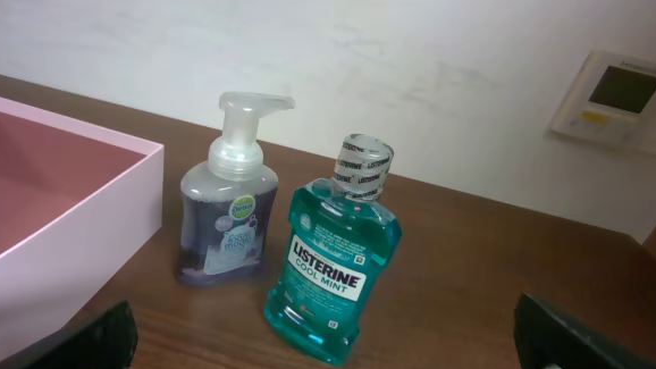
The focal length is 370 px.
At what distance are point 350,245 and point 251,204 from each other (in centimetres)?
10.3

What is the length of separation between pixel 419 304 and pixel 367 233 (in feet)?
0.596

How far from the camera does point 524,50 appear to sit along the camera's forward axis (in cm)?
54.0

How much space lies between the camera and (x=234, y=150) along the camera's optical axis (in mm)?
276

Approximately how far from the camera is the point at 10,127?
336 millimetres

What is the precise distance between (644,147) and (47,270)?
762 millimetres

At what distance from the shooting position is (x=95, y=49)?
57.5 centimetres

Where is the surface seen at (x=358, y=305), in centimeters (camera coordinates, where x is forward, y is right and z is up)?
(25.7, 2.1, -8.4)

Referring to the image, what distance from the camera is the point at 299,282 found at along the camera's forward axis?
0.862ft

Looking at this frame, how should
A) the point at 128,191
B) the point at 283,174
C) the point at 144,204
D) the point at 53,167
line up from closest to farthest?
the point at 128,191
the point at 144,204
the point at 53,167
the point at 283,174

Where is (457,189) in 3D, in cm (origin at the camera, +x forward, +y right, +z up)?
(64.8, 22.5, -0.8)

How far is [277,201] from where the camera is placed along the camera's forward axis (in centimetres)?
47.1

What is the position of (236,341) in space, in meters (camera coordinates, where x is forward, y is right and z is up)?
(0.282, -0.071, -0.122)

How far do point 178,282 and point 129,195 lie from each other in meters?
0.086

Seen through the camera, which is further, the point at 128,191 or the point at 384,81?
the point at 384,81

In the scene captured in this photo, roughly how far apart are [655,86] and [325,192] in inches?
22.58

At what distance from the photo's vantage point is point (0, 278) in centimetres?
18.2

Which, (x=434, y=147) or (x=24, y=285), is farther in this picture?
(x=434, y=147)

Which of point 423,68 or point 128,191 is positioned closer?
point 128,191

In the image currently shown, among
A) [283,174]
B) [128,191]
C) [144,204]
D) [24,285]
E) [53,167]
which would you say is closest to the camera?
[24,285]

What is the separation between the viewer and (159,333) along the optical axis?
27.0 cm

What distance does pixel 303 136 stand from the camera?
622 millimetres

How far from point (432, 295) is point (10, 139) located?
1.476ft
